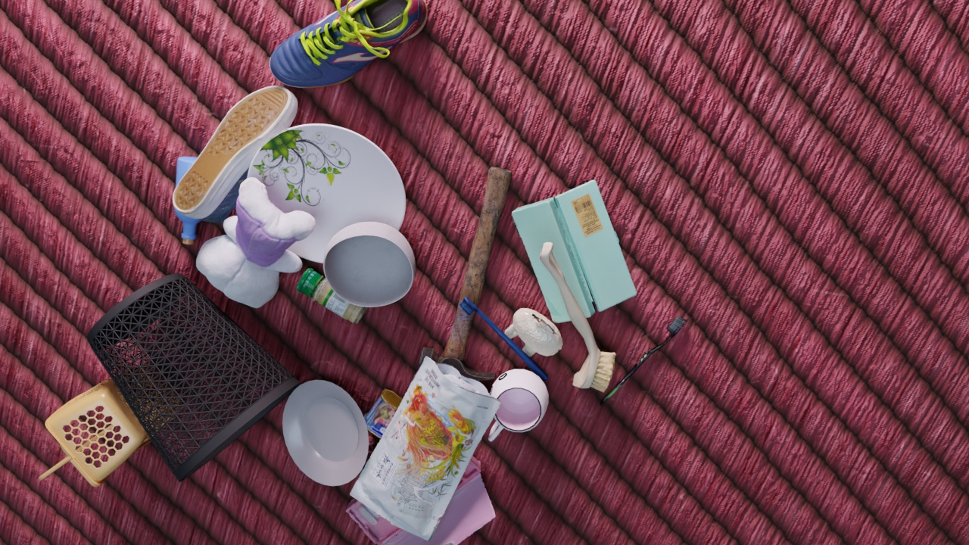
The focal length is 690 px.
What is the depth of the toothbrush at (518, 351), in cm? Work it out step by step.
Edges: (462, 300), (548, 378)
Real size parallel to the image plane ≈ 17.6 cm
Size in the image = √((548 − 462)² + (378 − 300)²) = 116 px
Depth = focal length × real size ÷ size in the image = 690 × 17.6 ÷ 116 = 104.7 cm
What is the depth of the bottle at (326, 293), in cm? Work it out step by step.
Edges: (300, 277), (363, 315)
Real size parallel to the image plane ≈ 11.3 cm
Size in the image = √((363 − 300)² + (315 − 277)²) = 74 px
Depth = focal length × real size ÷ size in the image = 690 × 11.3 ÷ 74 = 105.4 cm
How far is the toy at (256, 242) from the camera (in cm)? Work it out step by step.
Edges: (298, 210), (238, 302)
Real size parallel to the image plane ≈ 16.1 cm
Size in the image = √((298 − 238)² + (302 − 210)²) = 110 px
Depth = focal length × real size ÷ size in the image = 690 × 16.1 ÷ 110 = 101.0 cm
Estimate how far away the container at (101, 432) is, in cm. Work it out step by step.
Edges: (39, 480), (137, 417)
Real size parallel to the image plane ≈ 18.2 cm
Size in the image = √((137 − 39)² + (480 − 417)²) = 117 px
Depth = focal length × real size ÷ size in the image = 690 × 18.2 ÷ 117 = 107.3 cm
